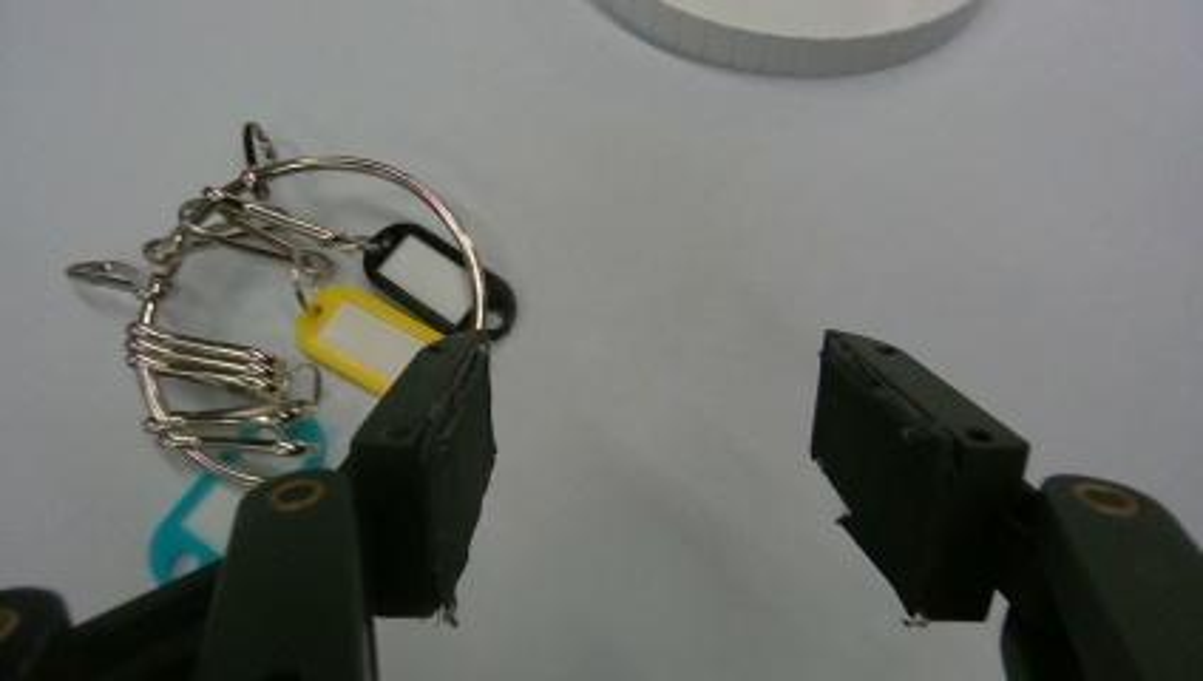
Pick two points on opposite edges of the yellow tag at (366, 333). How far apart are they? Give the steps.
Actual size ≈ 2.3 cm
Edges: (343, 376), (384, 302)
Size in pixels = sqrt((384 - 343)^2 + (376 - 302)^2) = 85 px
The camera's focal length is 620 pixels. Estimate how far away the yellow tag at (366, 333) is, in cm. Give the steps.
Distance = focal length * actual size / size in pixels = 620 * 2.3 / 85 = 16.8 cm
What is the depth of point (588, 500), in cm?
15.2
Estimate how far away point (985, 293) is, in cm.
17.8
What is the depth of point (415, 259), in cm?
17.4
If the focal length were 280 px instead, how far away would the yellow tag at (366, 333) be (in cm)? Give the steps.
Distance = focal length * actual size / size in pixels = 280 * 2.3 / 85 = 7.6 cm
